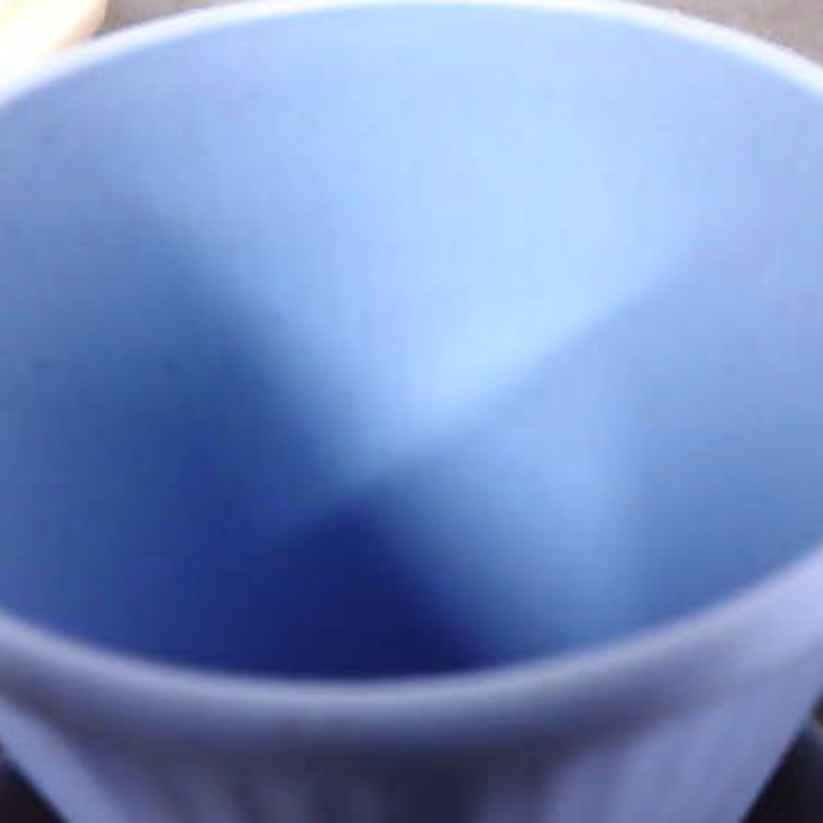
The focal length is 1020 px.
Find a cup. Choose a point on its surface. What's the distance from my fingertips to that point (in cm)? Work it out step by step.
Where the fingertips would meet: pixel (414, 623), depth ~ 13.4 cm
Cup: pixel (397, 338), depth ~ 11.3 cm
Forward = object depth - fingertip depth = 11.3 - 13.4 = -2.1 cm
Right of the fingertips ~ -0.2 cm
Down from the fingertips ~ -3.6 cm
Straight-line distance = sqrt(forward**2 + right**2 + down**2) = sqrt((-2.1)**2 + (-0.2)**2 + (-3.6)**2) = 4.2 cm
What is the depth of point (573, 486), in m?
0.117
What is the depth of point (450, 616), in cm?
13.4
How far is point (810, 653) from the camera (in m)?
0.054
